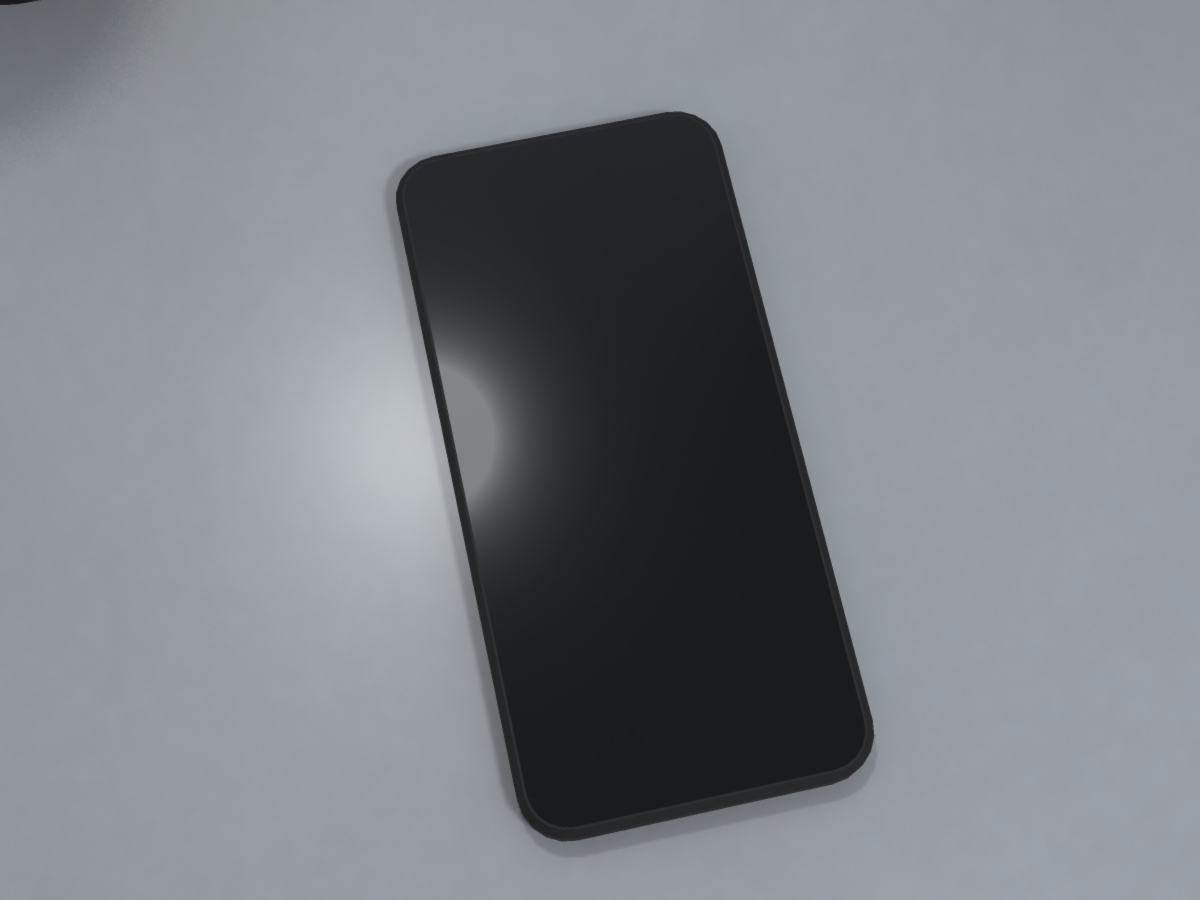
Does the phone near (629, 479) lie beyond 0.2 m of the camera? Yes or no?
Yes.
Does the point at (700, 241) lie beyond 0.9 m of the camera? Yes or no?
No.
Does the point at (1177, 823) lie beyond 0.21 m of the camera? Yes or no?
Yes.
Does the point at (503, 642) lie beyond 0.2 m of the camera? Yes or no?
Yes.
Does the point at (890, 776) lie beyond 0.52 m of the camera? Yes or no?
No.
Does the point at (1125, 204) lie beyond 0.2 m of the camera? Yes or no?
Yes.
